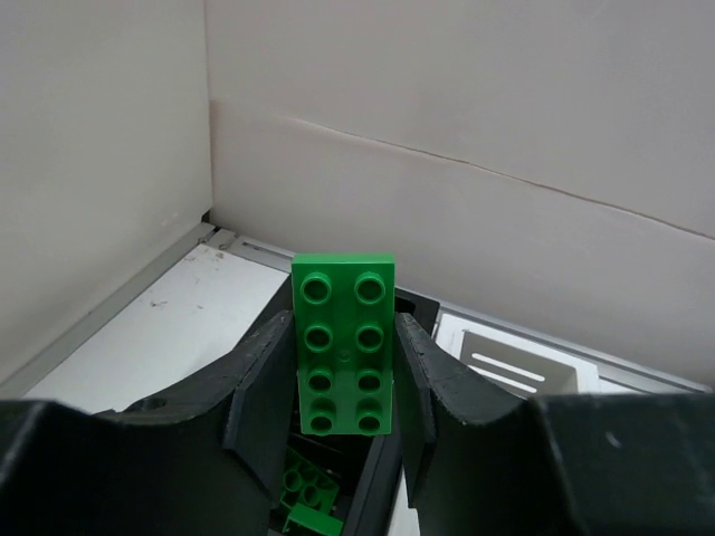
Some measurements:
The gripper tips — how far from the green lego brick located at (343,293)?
The separation between the fingertips and the green lego brick located at (343,293) measures 0.7 inches.

